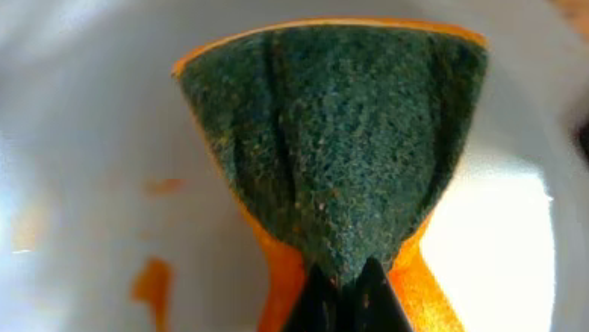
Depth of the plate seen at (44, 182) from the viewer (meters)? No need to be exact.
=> The depth is 0.13 meters.
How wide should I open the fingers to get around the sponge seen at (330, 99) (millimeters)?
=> Around 53 millimeters across.
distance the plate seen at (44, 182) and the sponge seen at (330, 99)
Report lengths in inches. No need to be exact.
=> Roughly 4 inches in a straight line.
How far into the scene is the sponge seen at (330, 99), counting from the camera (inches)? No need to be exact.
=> Approximately 4 inches.
